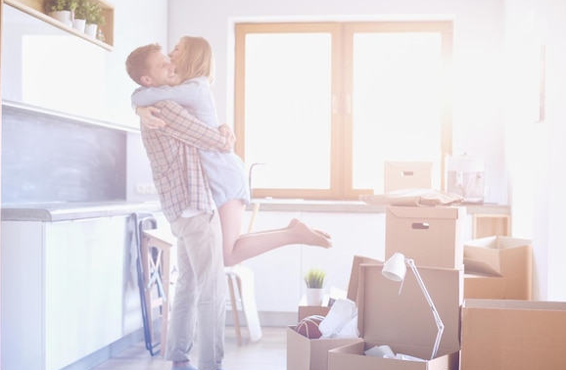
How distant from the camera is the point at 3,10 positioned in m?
3.04

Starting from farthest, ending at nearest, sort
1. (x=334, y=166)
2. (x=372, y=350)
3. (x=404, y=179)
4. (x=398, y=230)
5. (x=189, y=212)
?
(x=334, y=166) > (x=404, y=179) > (x=189, y=212) > (x=398, y=230) > (x=372, y=350)

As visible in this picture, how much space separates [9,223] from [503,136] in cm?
335

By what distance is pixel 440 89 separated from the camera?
5.37m

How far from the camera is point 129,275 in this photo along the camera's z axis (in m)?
4.06

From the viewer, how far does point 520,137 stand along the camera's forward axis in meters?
4.48

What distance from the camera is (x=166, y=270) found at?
405 cm

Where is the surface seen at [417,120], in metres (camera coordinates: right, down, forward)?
(0.99, -0.47, 5.39)

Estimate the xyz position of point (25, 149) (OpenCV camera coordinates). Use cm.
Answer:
(-135, -19, 389)

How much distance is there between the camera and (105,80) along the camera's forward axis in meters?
4.20

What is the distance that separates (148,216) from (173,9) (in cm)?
195

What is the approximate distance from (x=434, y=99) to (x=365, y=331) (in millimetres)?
3390

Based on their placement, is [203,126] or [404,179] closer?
[203,126]

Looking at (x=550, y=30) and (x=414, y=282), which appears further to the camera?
(x=550, y=30)

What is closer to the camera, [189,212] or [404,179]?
[189,212]

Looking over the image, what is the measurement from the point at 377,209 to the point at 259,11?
68.0 inches

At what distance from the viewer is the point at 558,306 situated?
2116 mm

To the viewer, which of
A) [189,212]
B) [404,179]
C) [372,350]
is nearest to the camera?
[372,350]

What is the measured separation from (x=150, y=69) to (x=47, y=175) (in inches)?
42.1

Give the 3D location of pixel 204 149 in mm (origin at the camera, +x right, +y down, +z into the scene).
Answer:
(-368, -167, 3442)

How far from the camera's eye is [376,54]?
5.44m

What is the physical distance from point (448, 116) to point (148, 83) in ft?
8.61

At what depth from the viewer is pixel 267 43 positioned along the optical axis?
5541mm
